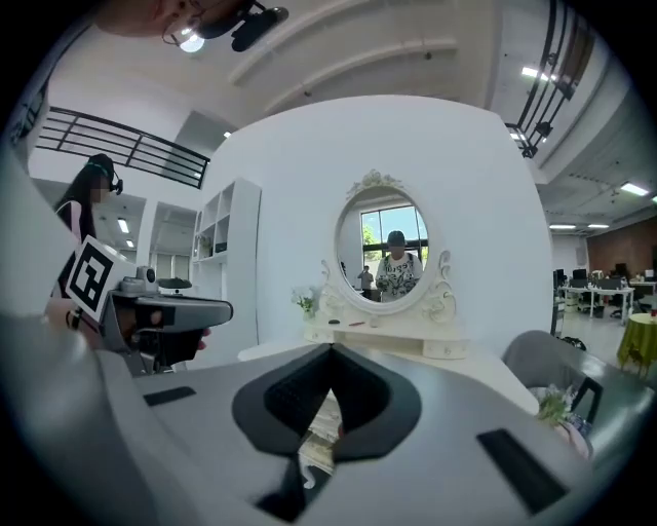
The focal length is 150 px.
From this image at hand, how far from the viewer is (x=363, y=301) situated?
0.79 m

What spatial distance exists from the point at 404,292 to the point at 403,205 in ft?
1.47

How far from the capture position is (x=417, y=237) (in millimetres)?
705

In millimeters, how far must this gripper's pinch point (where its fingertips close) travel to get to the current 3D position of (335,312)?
763

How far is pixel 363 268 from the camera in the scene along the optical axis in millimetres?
816

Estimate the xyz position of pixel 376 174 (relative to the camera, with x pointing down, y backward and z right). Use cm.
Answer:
(-51.6, -79.9, 26.2)

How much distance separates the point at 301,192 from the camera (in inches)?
41.10

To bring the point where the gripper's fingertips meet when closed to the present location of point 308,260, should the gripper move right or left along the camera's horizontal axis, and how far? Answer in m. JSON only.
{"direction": "left", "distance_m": 0.132}

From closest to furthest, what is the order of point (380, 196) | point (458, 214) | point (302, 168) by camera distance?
point (458, 214) < point (380, 196) < point (302, 168)

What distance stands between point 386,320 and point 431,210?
59.1cm

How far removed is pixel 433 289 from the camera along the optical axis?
0.64 metres

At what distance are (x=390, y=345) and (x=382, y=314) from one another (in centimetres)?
15.4

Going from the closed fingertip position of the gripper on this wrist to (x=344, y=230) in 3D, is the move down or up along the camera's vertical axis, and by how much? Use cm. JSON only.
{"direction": "up", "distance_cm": 24.6}

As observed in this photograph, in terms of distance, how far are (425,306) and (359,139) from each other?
1090 millimetres

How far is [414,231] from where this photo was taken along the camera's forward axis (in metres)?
0.71

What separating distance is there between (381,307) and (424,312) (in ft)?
0.69

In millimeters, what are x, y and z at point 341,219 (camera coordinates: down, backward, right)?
(-261, -885, 62)

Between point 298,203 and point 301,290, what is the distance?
1.969ft

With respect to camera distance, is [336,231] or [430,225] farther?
[336,231]

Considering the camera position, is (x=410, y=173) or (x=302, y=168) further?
(x=302, y=168)

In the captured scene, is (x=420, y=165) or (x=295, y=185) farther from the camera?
(x=295, y=185)

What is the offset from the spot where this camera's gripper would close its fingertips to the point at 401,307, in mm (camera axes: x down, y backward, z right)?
(157, -582, 347)

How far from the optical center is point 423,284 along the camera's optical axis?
660 mm

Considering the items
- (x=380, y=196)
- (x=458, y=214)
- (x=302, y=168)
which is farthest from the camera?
(x=302, y=168)

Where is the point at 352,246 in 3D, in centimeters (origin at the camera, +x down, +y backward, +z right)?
(-9.9, -85.5, 12.3)

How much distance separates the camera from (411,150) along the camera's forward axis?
2.366 ft

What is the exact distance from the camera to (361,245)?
32.70 inches
